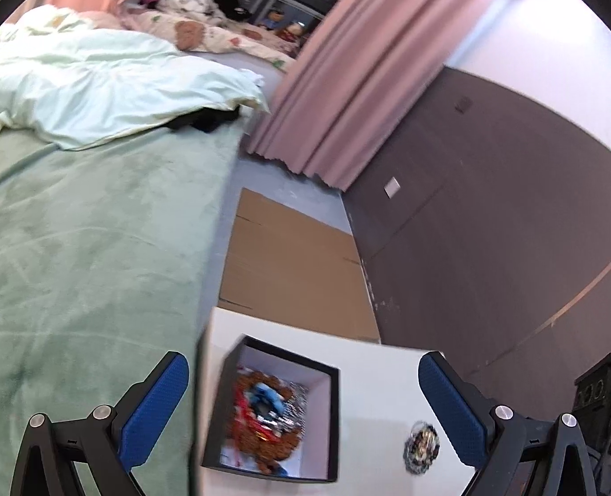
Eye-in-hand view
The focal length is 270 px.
Q: How far back from the point at (237, 80) is the point at (350, 94) along the optical axis? Spell it out.
A: seven hundred ten millimetres
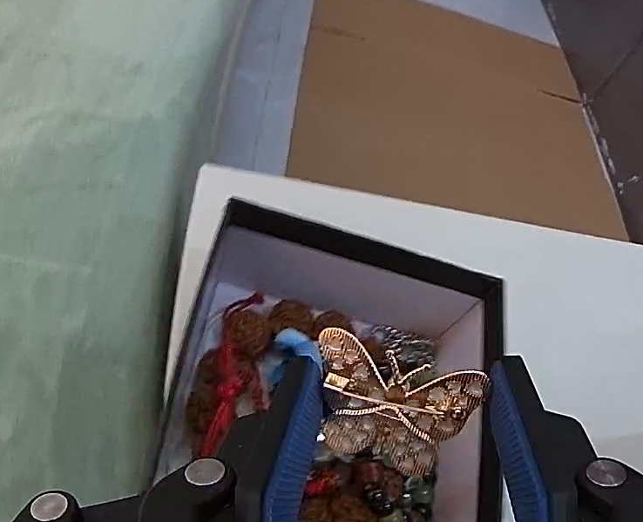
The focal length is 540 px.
Q: How far back from the point at (71, 456) is the point at (453, 26) along the optical axis? Spell it out.
A: one thousand six millimetres
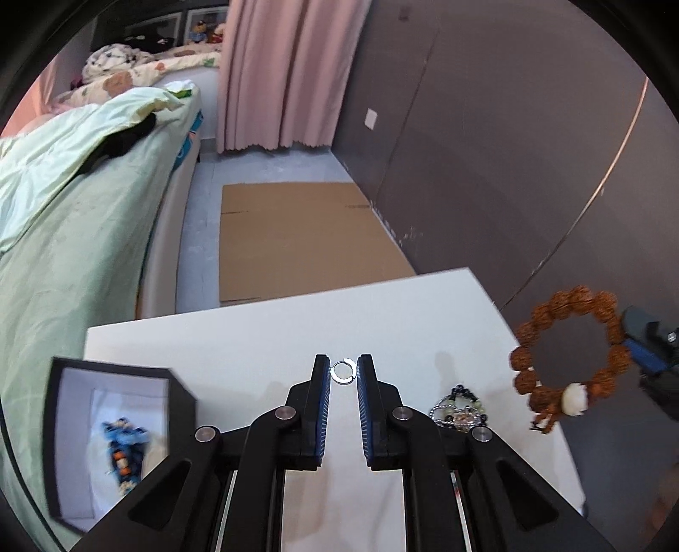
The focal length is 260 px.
Q: How far back from the point at (166, 192) is the point at (320, 223) along the optical axis? Spell it out.
A: four hundred sixty-six millimetres
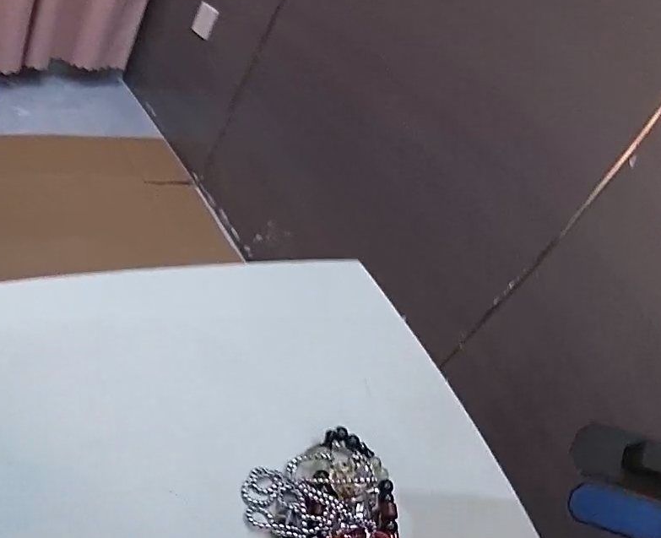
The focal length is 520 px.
Q: How far back from the point at (15, 484) is the point at (60, 327) along the optical axis? Spell it out.
A: sixty-eight millimetres
